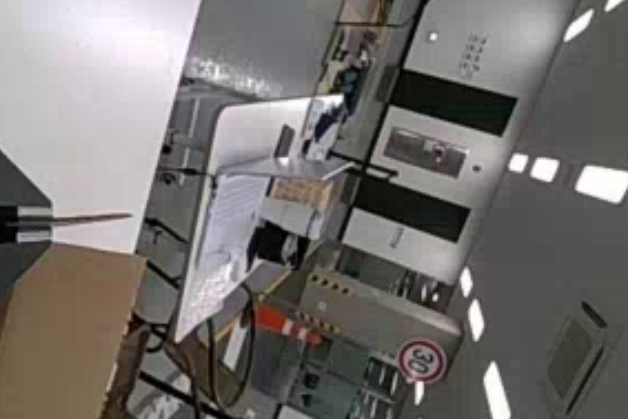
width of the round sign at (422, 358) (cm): 41.9
